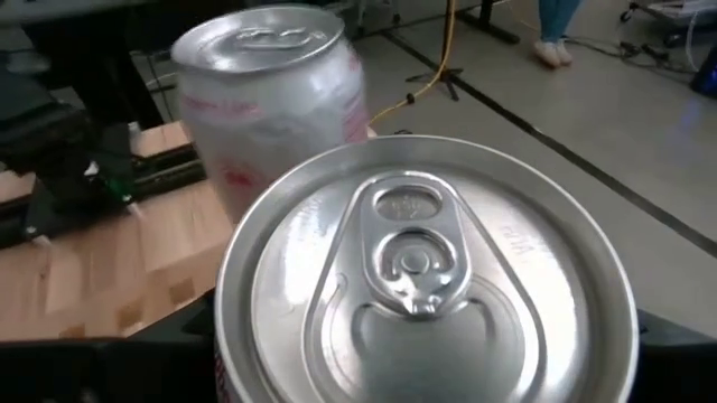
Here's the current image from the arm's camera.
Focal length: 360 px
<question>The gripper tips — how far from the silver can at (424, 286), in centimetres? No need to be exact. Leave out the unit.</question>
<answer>5</answer>
